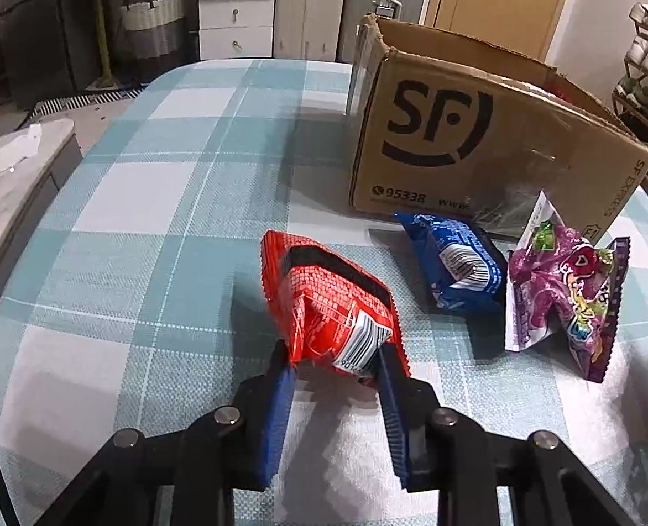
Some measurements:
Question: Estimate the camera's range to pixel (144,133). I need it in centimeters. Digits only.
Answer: 25.5

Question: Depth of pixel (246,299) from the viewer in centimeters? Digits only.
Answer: 16.1

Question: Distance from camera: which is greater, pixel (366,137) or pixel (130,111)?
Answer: pixel (130,111)

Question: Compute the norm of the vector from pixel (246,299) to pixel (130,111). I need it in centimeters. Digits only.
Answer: 26.7

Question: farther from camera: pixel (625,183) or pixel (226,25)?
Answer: pixel (226,25)

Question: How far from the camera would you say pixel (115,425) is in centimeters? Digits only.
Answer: 11.1

